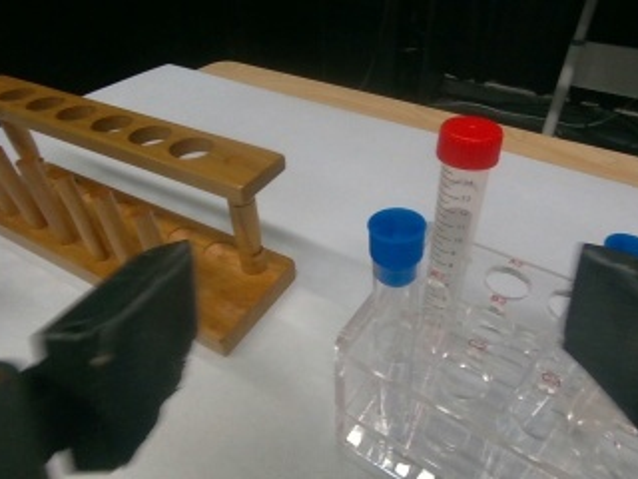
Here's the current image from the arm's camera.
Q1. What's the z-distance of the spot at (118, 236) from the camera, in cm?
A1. approx. 23.2 cm

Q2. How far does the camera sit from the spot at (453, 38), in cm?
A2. approx. 199.8 cm

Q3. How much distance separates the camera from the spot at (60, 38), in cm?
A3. approx. 94.5 cm

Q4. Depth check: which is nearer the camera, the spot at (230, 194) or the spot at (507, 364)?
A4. the spot at (507, 364)

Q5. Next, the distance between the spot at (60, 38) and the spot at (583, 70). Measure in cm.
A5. approx. 155.4 cm

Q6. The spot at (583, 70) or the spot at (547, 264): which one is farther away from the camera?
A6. the spot at (583, 70)

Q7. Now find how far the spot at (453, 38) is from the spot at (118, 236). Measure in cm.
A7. approx. 213.1 cm

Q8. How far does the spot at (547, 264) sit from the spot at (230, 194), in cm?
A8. approx. 20.3 cm

